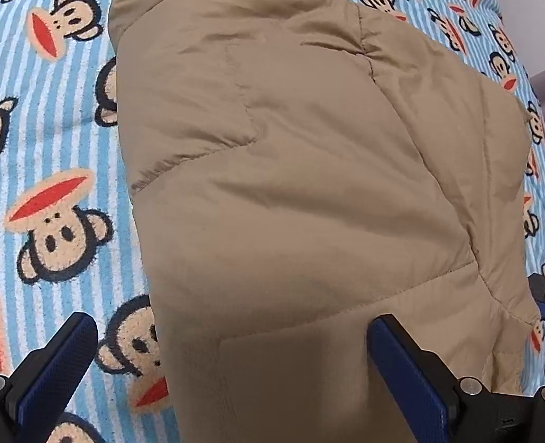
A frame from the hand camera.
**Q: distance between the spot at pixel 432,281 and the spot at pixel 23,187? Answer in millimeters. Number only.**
259

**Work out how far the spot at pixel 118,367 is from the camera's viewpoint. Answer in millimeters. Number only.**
184

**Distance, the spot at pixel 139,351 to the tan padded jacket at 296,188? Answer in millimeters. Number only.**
154

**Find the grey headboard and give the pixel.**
Not in frame

